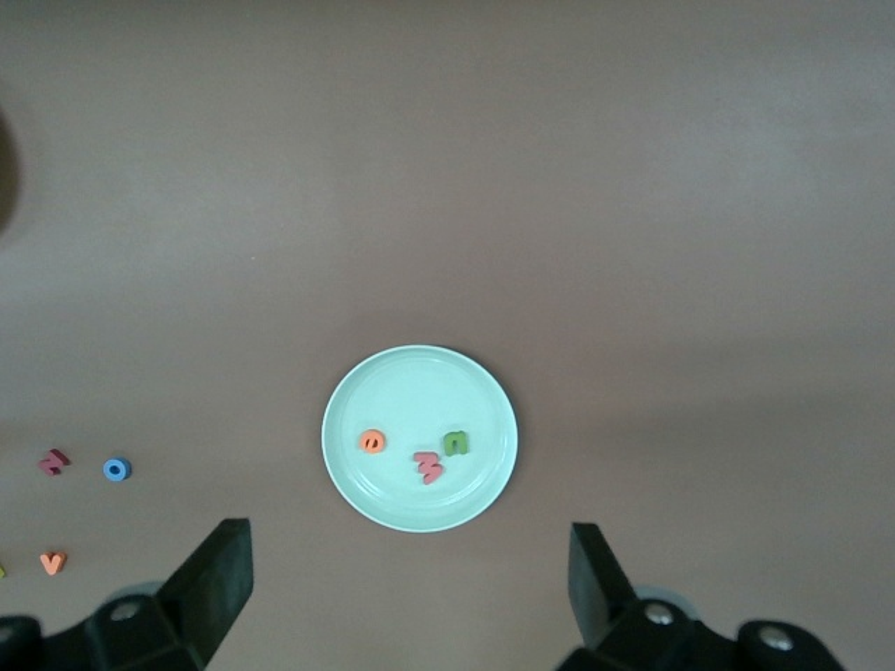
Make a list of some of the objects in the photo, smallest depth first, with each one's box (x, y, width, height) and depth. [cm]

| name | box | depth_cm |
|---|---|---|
| turquoise plate | [322, 345, 195, 188] | 56.2 |
| green letter | [443, 431, 25, 25] | 56.5 |

